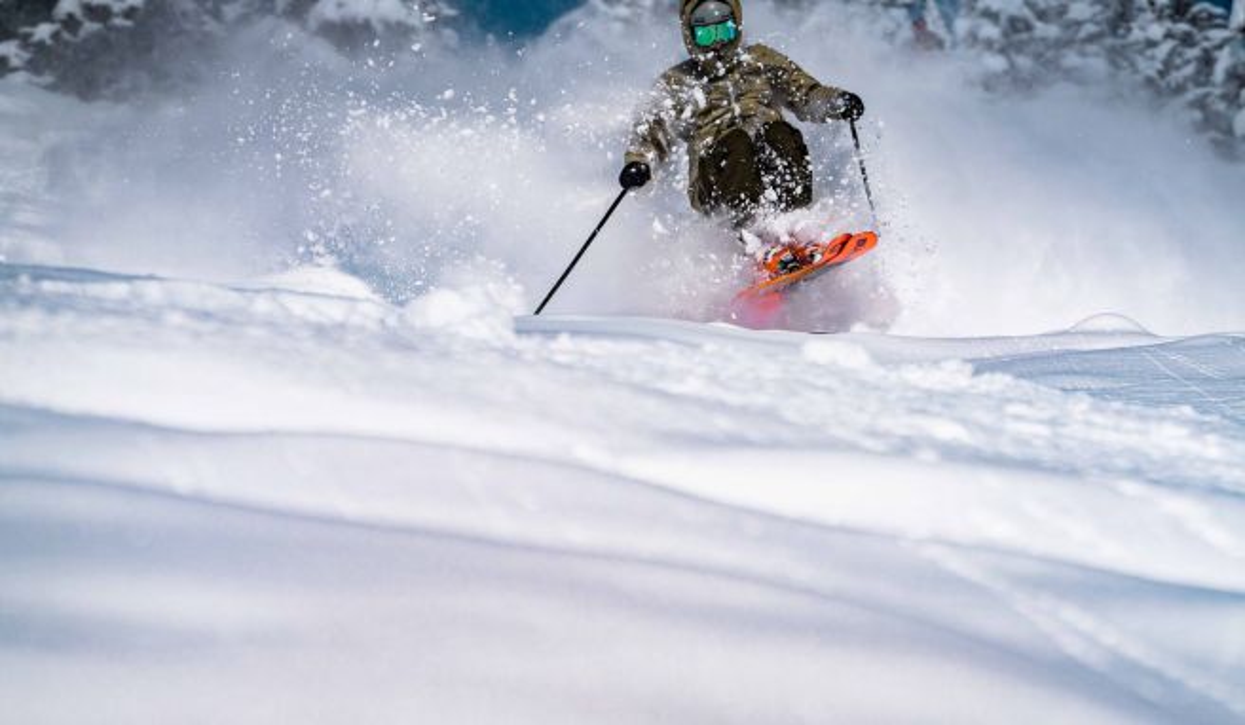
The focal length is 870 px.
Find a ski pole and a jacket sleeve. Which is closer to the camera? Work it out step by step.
Ski pole: at (581, 251), depth ≈ 317.5 cm
Jacket sleeve: at (655, 124), depth ≈ 367.3 cm
Comparison: 317.5 < 367.3
Closer to the camera: ski pole
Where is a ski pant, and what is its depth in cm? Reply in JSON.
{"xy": [756, 173], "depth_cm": 330.7}
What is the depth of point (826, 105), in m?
3.59
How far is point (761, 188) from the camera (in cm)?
335.5
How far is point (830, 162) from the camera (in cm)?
461.9
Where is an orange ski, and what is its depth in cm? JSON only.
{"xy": [807, 266], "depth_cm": 314.9}
